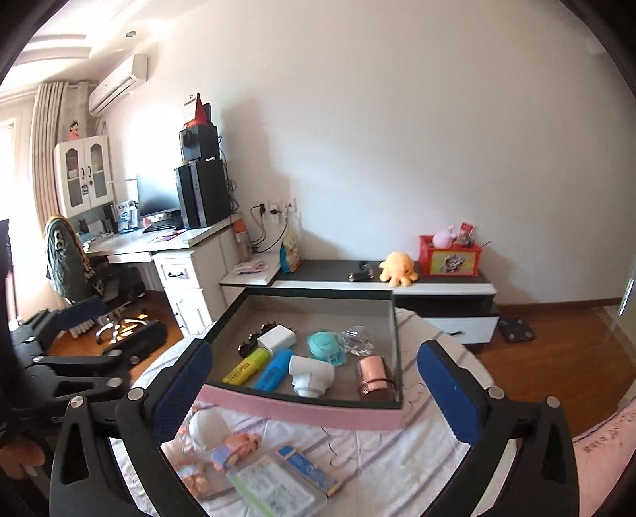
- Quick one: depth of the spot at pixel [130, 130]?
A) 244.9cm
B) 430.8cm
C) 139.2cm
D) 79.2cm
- C)
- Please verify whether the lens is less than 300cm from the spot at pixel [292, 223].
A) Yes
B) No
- A)
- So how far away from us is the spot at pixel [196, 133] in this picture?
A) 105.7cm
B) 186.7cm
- A)
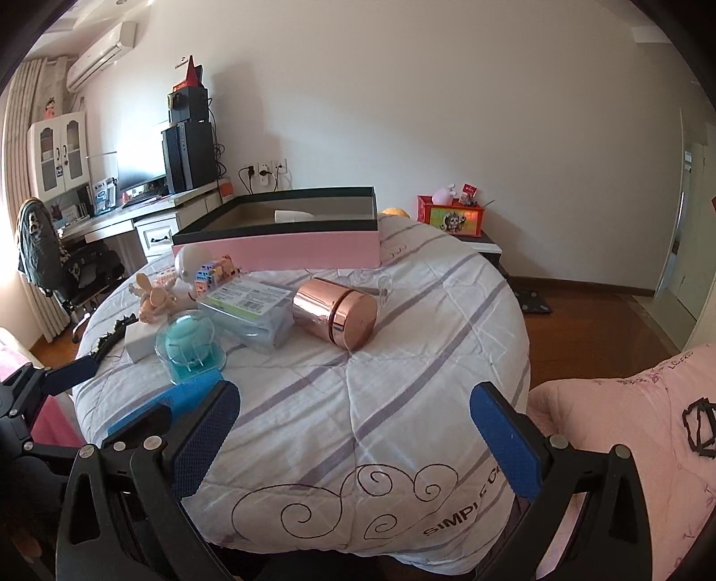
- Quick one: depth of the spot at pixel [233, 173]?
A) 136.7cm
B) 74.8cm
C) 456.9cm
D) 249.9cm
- A)
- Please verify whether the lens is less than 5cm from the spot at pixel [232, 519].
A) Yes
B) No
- B)
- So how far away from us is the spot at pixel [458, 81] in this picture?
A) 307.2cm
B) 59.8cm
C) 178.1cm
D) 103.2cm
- D)
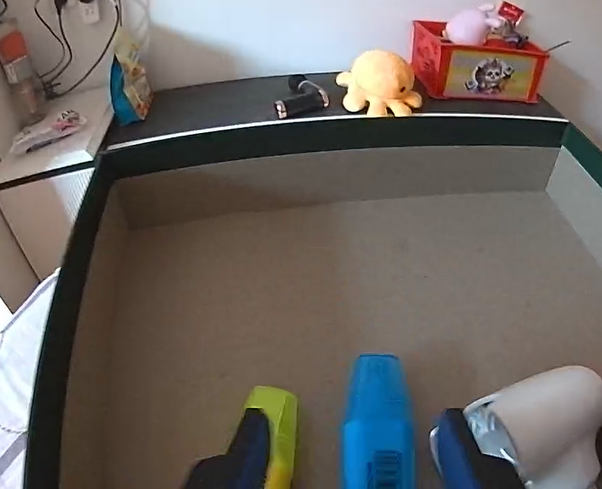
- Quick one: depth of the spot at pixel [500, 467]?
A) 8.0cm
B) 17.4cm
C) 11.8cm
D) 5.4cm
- A)
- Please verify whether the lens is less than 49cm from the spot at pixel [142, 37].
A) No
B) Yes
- A)
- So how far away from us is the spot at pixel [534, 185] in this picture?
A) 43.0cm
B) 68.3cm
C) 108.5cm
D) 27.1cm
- D)
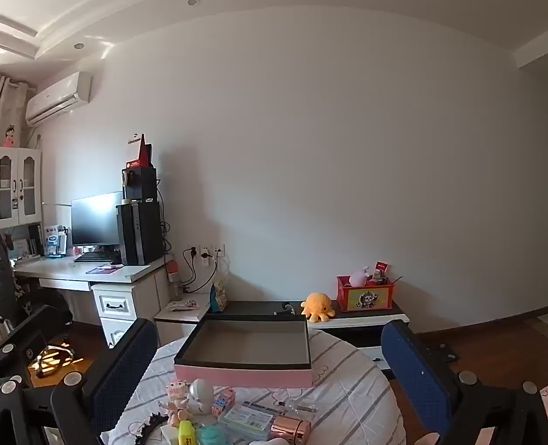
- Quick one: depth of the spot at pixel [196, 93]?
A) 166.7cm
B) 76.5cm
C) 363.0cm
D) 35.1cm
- A)
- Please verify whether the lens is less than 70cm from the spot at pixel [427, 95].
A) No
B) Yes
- A)
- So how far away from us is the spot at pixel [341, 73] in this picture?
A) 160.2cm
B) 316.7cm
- A)
